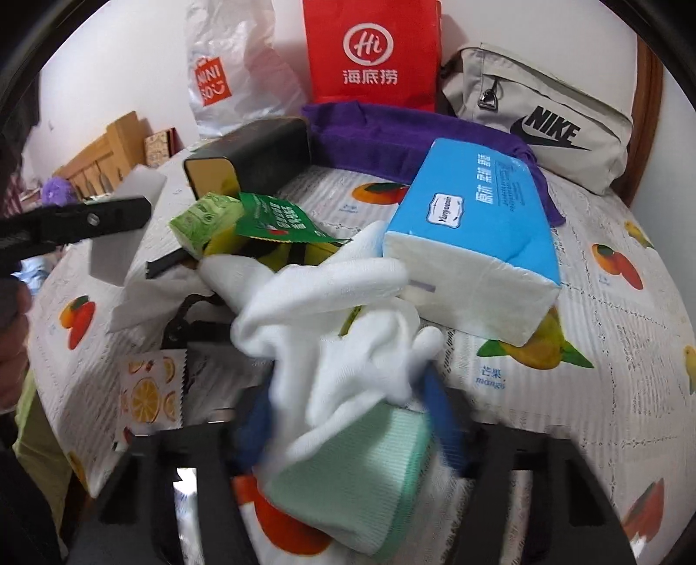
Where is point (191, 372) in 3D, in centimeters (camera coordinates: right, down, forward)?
(-9.3, 4.4, 12.9)

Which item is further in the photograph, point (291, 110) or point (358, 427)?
point (291, 110)

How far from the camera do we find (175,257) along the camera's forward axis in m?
0.19

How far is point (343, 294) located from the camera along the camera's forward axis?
101 millimetres

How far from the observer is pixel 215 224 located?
16.7 cm

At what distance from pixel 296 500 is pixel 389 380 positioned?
61 mm

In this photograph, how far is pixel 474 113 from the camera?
0.32 metres

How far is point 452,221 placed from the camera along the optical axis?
11.4 cm

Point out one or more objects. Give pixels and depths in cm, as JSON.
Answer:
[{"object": "blue tissue pack", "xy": [474, 226], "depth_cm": 11.2}, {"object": "white glove", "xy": [339, 330], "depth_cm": 11.2}]

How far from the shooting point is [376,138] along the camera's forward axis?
1.100ft

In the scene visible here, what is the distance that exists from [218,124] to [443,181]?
0.51 m

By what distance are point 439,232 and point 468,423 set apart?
3.09 inches

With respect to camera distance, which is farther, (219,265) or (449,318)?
(449,318)

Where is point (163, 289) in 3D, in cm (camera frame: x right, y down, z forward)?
(-12.5, -0.4, 14.4)

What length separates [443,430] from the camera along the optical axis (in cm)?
7.7

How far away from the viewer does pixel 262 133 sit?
20.9 centimetres

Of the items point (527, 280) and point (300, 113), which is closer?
point (527, 280)

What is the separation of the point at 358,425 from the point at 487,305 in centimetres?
8.3
